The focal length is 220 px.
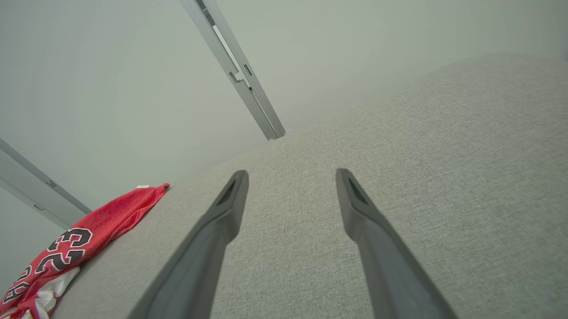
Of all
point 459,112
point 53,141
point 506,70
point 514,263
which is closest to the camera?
point 514,263

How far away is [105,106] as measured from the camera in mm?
761

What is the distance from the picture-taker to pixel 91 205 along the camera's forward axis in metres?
1.037

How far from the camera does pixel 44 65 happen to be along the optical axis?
2.241 feet

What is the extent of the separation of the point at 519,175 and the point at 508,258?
8.5 cm

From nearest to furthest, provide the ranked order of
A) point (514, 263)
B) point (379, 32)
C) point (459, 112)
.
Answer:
point (514, 263)
point (459, 112)
point (379, 32)

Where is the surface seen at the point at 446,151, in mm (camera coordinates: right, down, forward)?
(184, -8, 243)

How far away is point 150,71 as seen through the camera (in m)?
0.693

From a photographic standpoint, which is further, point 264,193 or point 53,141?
point 53,141

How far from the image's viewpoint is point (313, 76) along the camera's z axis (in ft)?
2.270

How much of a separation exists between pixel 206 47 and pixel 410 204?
68.4 cm

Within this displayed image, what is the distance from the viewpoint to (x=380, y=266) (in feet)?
0.213

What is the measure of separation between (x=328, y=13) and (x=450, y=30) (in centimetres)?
35.9

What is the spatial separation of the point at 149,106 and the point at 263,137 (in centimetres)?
41.3

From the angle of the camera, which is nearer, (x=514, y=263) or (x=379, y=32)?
(x=514, y=263)

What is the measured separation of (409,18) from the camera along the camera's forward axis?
23.51 inches

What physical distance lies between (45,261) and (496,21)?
1.235 metres

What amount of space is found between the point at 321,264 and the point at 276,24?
637 mm

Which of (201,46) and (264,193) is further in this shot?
(201,46)

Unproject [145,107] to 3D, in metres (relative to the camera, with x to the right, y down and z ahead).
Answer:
(-0.485, -0.180, 0.762)

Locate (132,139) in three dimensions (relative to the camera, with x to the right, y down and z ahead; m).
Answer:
(-0.581, -0.074, 0.834)

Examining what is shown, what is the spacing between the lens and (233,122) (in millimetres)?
785

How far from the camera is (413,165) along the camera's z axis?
0.250 metres
